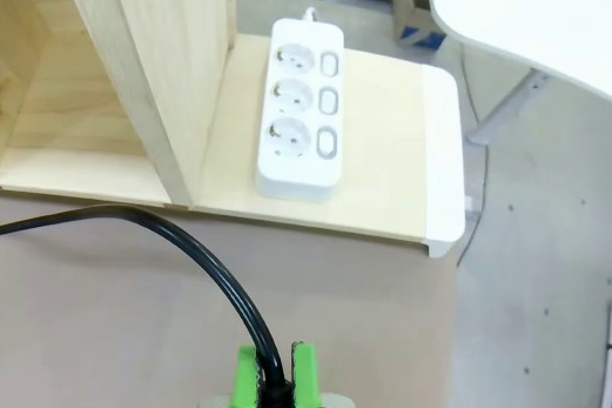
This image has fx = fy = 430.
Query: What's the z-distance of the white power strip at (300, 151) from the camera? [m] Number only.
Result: 0.339
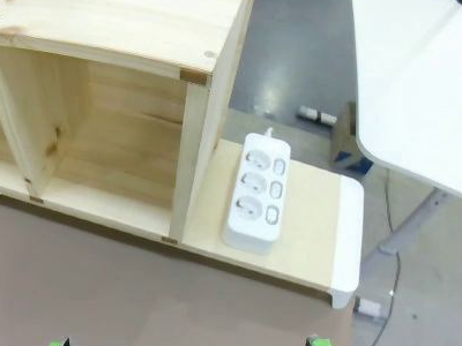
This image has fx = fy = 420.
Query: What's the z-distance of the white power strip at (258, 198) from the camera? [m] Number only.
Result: 0.544
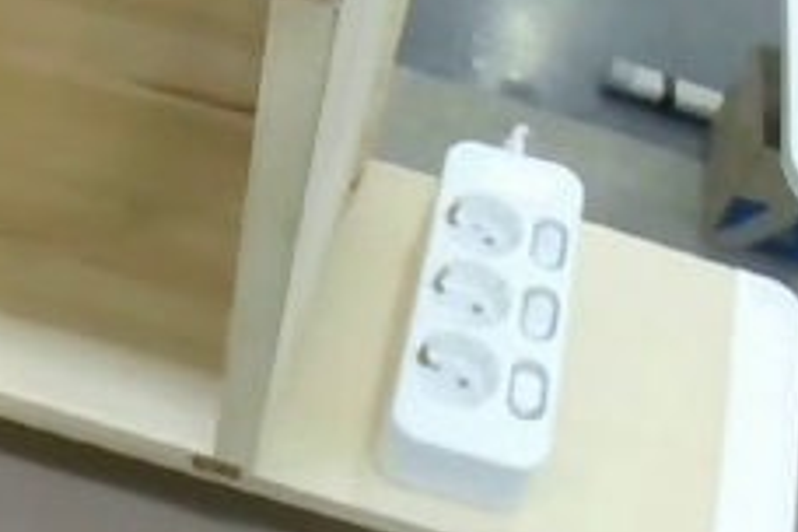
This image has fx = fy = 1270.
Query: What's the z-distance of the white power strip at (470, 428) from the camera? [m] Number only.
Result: 0.519
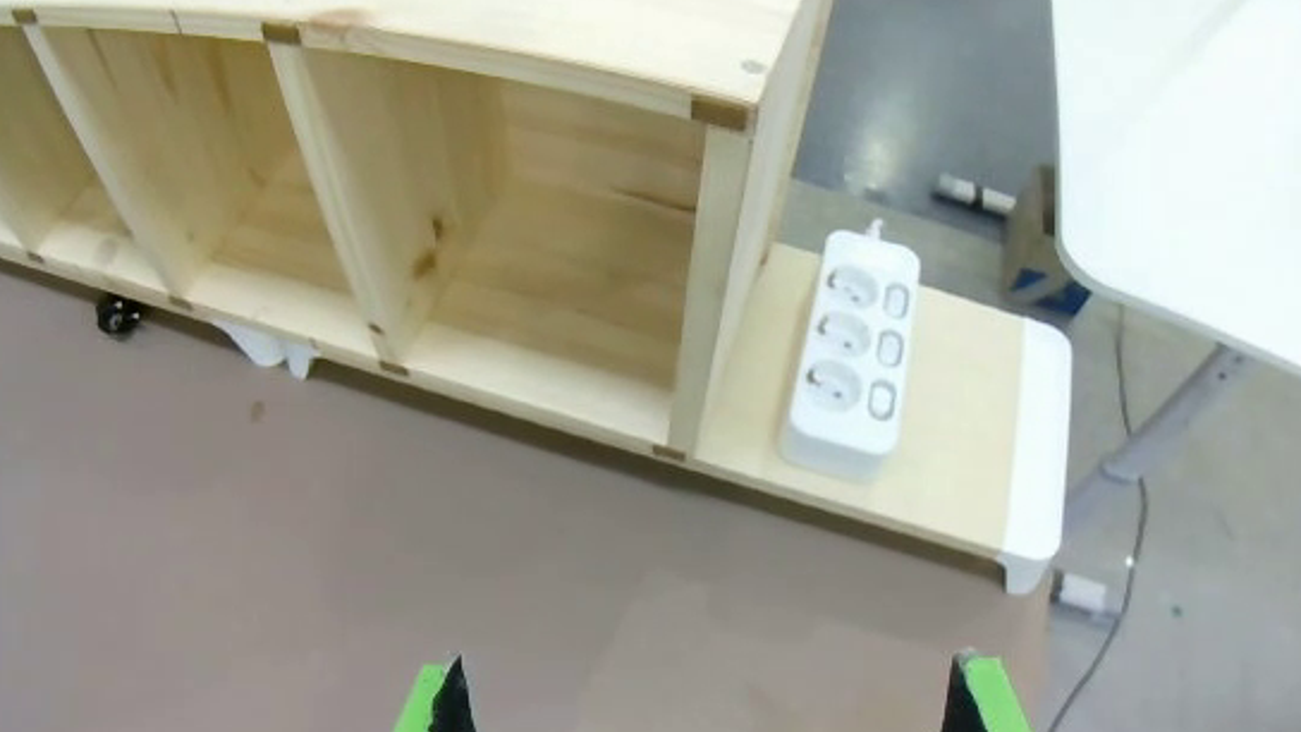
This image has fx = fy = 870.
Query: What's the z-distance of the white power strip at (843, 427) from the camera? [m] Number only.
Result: 0.519
